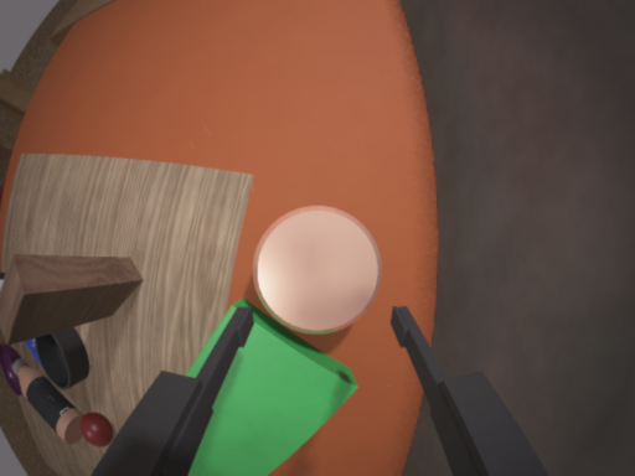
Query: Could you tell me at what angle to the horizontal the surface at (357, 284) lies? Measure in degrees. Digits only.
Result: 0
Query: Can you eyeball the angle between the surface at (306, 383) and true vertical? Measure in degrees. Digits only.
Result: 90
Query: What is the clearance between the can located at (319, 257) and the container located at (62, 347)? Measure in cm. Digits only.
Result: 23
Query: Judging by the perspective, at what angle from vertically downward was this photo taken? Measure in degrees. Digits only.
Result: 5
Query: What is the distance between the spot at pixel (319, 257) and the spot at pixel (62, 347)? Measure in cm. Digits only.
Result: 28
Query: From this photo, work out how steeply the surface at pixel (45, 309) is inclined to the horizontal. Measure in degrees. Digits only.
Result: 90
